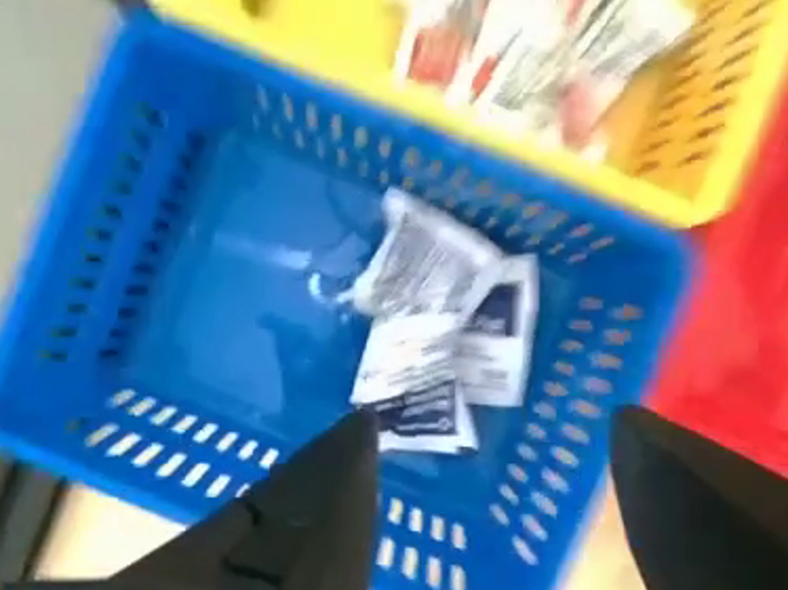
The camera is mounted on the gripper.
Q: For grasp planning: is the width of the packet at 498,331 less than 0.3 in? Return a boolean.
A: false
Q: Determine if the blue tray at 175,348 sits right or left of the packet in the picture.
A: left
